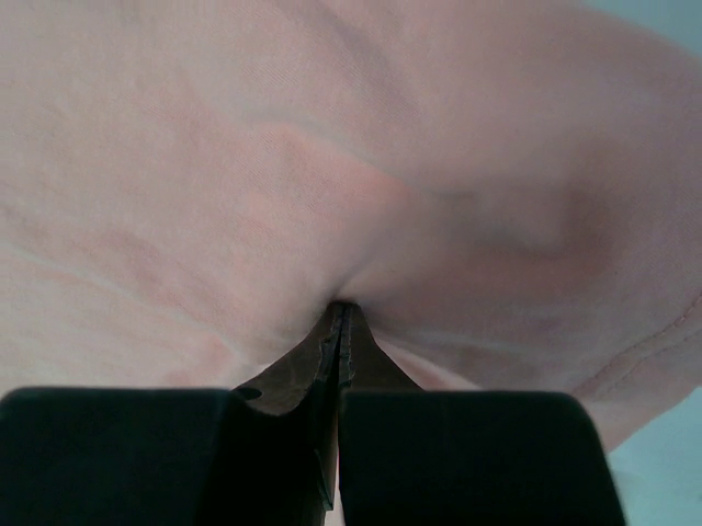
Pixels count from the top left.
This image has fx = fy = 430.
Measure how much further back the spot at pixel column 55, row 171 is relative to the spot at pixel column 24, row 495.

Close to 11.2 cm.

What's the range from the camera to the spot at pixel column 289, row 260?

Roughly 14.3 cm from the viewpoint.

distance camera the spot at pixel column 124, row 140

Depth: 13.5 cm.

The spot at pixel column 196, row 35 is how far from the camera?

The camera is 11.6 cm from the spot at pixel column 196, row 35.

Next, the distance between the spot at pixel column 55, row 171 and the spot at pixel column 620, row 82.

I get 17.4 cm.

